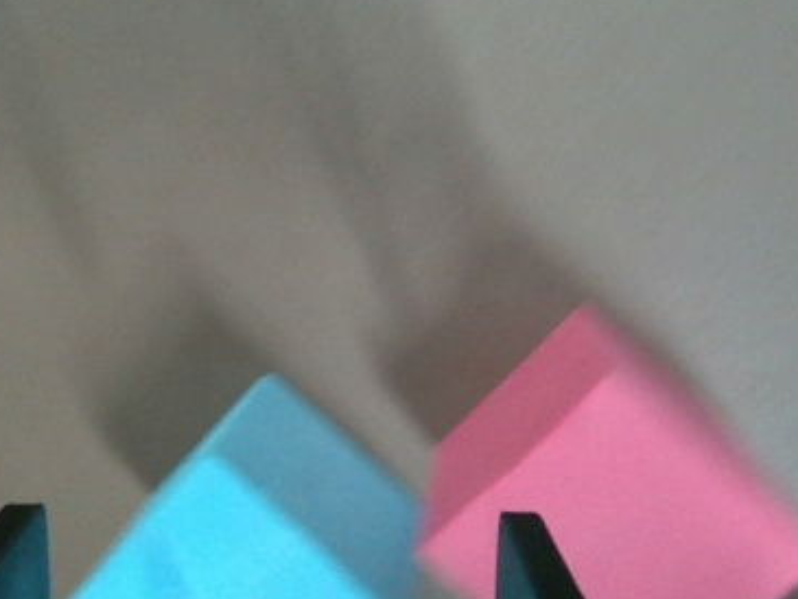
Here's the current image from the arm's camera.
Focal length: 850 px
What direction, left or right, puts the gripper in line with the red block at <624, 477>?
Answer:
right
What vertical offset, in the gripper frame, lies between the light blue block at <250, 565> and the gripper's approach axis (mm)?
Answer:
15 down
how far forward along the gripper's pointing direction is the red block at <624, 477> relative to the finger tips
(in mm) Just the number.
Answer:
11
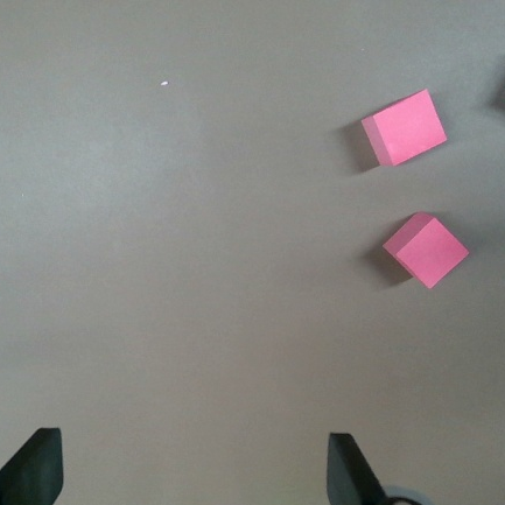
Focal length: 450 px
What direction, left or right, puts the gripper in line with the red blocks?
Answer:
right
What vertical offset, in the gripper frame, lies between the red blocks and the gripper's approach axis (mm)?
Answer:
203 up
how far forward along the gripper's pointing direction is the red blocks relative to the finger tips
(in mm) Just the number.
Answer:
336
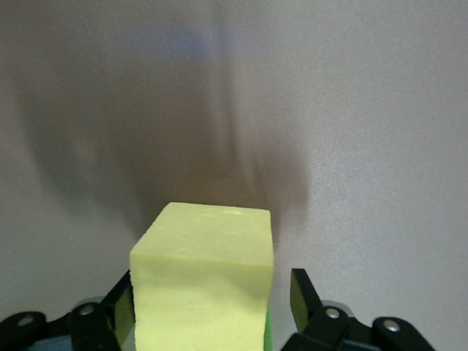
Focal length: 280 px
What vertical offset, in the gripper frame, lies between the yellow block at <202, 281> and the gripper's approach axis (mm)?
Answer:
22 up
